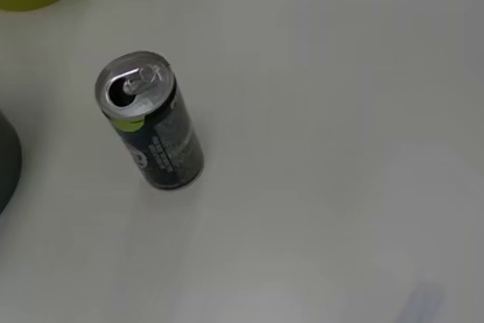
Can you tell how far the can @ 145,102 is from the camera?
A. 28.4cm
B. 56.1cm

A

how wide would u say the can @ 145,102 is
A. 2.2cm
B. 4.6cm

B

